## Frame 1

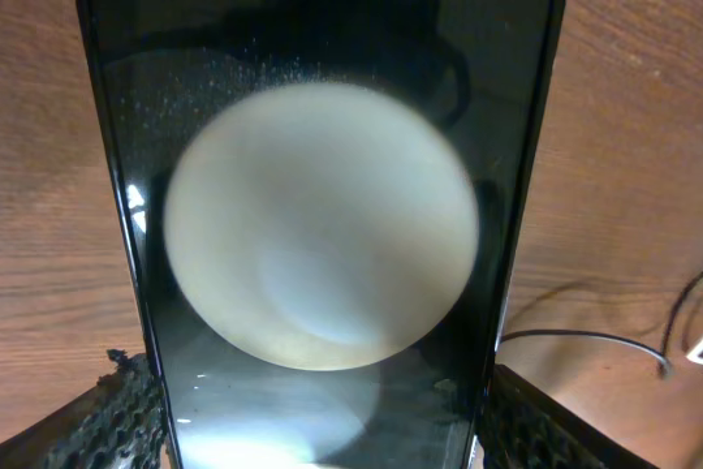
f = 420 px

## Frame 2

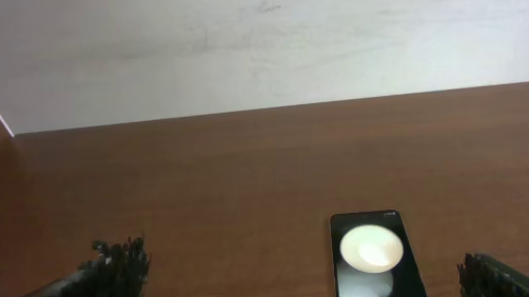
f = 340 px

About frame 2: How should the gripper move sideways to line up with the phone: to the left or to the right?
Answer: right
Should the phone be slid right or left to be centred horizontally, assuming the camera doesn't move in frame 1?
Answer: right
